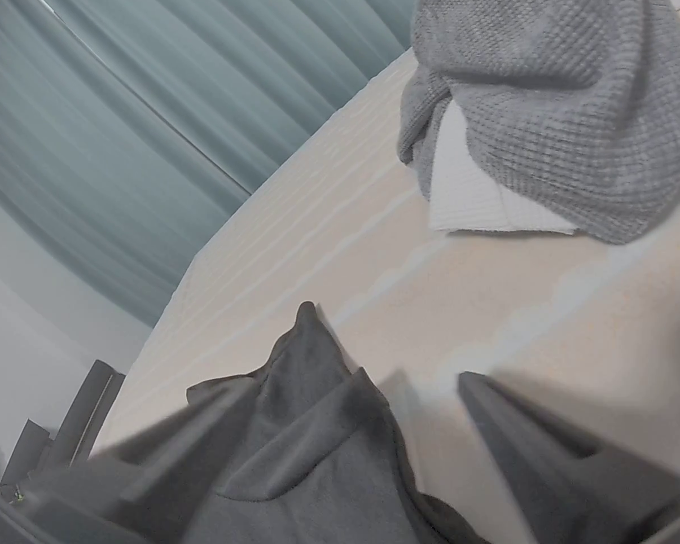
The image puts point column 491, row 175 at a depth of 11 centimetres.
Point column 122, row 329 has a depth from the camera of 200 centimetres.
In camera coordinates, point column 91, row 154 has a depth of 126 centimetres.
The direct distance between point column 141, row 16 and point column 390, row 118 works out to 136 centimetres.
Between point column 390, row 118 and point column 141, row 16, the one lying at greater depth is point column 141, row 16.
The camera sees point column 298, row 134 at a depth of 120 centimetres.
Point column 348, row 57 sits 99 centimetres from the camera.
